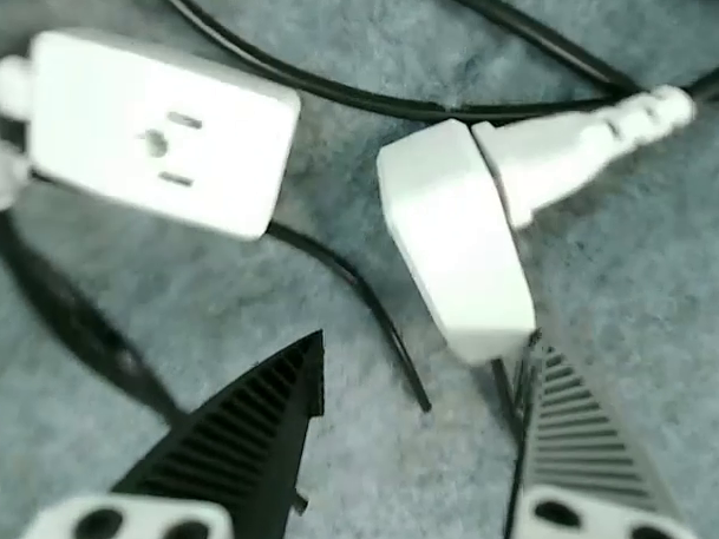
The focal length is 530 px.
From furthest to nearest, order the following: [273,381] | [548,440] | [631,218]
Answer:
[631,218] → [273,381] → [548,440]

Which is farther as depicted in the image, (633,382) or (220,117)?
(633,382)

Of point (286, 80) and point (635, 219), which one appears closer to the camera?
point (286, 80)

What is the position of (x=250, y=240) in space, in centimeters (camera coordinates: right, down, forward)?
(-2.7, -0.7, 13.4)

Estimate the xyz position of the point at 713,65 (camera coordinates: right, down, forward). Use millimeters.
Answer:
(77, -44, 117)

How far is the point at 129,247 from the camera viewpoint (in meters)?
0.13

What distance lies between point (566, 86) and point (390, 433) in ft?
0.36

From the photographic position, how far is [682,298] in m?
0.15

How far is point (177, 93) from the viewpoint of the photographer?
0.324ft

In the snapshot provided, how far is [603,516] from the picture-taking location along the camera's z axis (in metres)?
0.07

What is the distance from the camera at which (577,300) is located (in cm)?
14.6

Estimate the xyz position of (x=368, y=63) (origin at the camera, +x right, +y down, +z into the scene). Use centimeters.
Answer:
(0.2, -4.4, 11.5)

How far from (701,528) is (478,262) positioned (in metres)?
0.17

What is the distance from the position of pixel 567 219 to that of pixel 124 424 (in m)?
0.14

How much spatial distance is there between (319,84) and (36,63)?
0.176ft

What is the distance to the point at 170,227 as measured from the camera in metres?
0.13

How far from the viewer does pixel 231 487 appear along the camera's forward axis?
0.08 meters

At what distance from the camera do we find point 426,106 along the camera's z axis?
11.8 cm

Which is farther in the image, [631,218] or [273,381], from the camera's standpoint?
[631,218]

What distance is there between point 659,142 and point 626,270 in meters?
0.03

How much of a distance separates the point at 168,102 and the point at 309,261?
2.09 inches

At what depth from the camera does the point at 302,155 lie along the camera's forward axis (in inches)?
4.88

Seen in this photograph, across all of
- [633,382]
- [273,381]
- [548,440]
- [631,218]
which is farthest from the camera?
[633,382]
